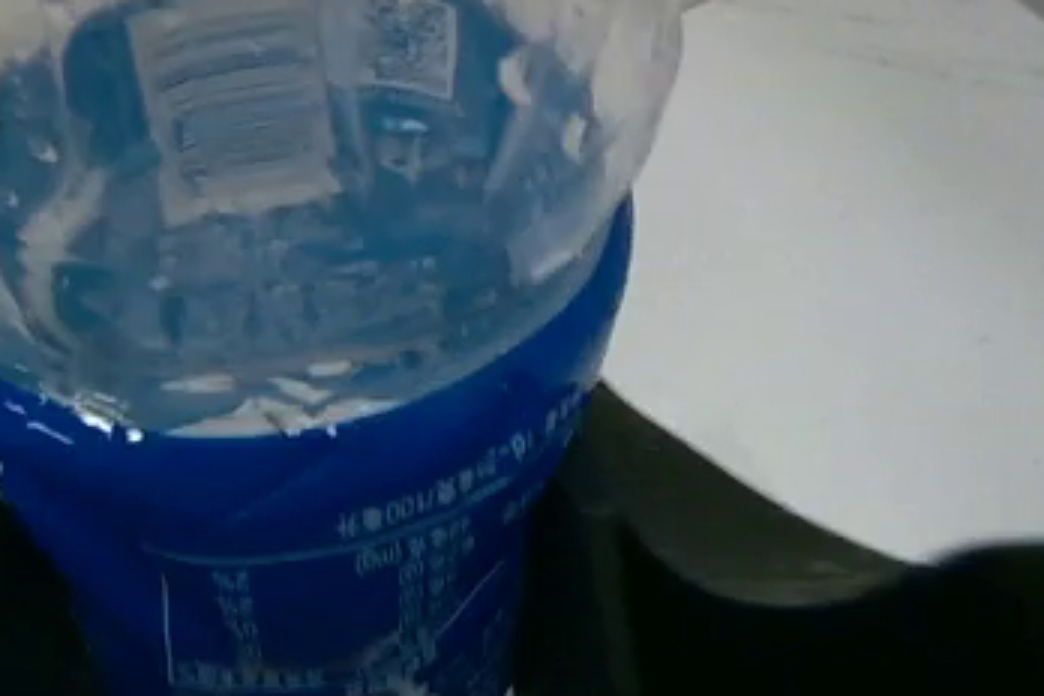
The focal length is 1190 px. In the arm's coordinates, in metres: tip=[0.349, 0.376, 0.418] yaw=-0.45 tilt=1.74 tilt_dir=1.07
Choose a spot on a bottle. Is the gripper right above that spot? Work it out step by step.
Bottle: pixel (262, 346)
Going straight down, the gripper lands: below the image
Gap right in the image ≈ 0.014 m
Gap up in the image ≈ -0.048 m (as if seen from straight overhead; perspective puts the point's pixel above the landing spot)
Image right, in the arm's axes = (cos(yaw), sin(yaw)) = (cos(-0.45), sin(-0.45)) = (0.900, -0.435)
Image up, in the arm's axes = (-sin(yaw), cos(yaw)) = (0.435, 0.900)
Move = gap right * image right + gap up * image up = 0.014 * (0.900, -0.435) + (-0.048) * (0.435, 0.900) = (-0.008, -0.049) m
New position = tip + move = (0.349, 0.376) + (-0.008, -0.049) = (0.341, 0.327) m
Length of the move = sqrt((-0.008)^2 + (-0.049)^2) = 0.050 m
Lined up (within 0.02 m)? 0.050 >= 0.02, so no
